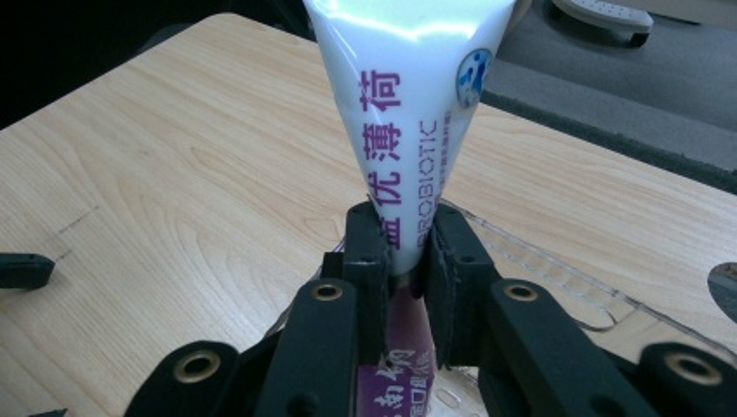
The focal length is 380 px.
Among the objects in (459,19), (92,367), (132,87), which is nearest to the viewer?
(459,19)

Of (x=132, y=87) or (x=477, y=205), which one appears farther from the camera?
(x=132, y=87)

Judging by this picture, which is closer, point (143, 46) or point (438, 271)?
point (438, 271)

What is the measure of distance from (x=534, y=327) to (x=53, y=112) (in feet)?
1.435

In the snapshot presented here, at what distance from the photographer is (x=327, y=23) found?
2.51 inches

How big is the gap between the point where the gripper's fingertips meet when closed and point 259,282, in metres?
0.151

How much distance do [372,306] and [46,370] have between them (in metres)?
0.232

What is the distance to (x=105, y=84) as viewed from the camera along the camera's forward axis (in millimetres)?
368

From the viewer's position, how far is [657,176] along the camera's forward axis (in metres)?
0.284

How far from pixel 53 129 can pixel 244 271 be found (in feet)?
0.798

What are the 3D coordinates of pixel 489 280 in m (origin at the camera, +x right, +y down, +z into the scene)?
(0.024, 0.015, 0.076)

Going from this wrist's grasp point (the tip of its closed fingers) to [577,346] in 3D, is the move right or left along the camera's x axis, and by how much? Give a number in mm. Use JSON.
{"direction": "right", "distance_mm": 23}

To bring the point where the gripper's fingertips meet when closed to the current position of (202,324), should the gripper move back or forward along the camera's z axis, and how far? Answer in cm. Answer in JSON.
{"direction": "forward", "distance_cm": 10.9}

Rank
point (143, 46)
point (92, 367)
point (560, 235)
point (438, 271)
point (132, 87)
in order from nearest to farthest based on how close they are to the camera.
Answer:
point (438, 271) → point (92, 367) → point (560, 235) → point (132, 87) → point (143, 46)

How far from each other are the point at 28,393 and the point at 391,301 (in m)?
0.229

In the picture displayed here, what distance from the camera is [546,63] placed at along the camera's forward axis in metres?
1.383

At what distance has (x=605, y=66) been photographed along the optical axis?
135.6 cm

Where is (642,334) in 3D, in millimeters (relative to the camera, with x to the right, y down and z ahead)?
(157, 72, 214)

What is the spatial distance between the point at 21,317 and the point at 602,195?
39.1cm

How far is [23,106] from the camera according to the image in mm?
1159

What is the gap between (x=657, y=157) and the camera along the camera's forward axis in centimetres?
109.0

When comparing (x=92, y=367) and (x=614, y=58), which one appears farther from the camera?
(x=614, y=58)

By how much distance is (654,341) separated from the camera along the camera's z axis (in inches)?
8.31

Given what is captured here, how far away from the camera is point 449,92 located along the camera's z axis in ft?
0.221

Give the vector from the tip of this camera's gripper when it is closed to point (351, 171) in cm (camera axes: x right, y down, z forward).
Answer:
(-2.1, -3.5, 17.9)

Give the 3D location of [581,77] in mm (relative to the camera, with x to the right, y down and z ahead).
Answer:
(754, -462, 1325)

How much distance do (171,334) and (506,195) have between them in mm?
238
